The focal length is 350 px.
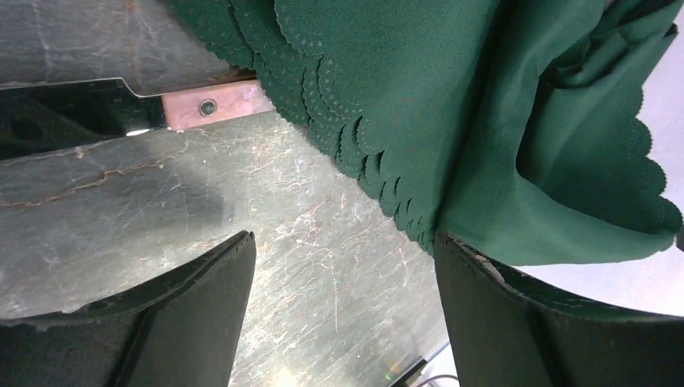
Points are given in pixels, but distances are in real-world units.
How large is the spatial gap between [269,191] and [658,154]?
67.7 cm

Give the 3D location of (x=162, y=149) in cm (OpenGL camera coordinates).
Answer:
(-6.1, 1.5, -11.4)

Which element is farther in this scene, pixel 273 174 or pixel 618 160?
pixel 618 160

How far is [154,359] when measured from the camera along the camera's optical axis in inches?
2.79

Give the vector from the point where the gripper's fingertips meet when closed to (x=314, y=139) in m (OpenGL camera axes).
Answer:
(-0.012, 0.042, 0.000)

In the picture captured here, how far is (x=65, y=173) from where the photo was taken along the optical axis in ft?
0.325

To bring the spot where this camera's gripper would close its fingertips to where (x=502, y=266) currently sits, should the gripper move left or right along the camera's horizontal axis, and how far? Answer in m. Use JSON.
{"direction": "right", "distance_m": 0.048}

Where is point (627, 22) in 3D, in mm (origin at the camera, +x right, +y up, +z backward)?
(247, 152, -305)

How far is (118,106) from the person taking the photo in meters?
0.096

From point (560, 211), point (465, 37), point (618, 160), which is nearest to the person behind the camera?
point (465, 37)

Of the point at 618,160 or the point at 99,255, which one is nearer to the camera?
the point at 99,255

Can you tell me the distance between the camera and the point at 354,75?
5.28 inches

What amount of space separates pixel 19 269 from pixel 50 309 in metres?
0.021

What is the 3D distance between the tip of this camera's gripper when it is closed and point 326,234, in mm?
61

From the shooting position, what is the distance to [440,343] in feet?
2.460

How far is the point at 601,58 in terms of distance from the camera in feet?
0.775

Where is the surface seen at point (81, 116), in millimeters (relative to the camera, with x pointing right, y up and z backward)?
(-71, 21, -92)

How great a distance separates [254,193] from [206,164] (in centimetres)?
2.9

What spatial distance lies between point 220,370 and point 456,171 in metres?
0.194

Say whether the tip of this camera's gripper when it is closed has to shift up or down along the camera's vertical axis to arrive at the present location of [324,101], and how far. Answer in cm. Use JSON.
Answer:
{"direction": "up", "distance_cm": 5.5}

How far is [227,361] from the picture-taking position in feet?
0.376

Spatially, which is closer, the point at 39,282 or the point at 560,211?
the point at 39,282

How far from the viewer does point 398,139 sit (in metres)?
0.188

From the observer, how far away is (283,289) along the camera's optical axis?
21.1cm

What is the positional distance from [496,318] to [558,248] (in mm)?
186

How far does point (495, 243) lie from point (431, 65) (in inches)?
6.01

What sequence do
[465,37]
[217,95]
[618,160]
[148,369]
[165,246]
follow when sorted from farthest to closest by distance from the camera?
[618,160]
[465,37]
[165,246]
[217,95]
[148,369]
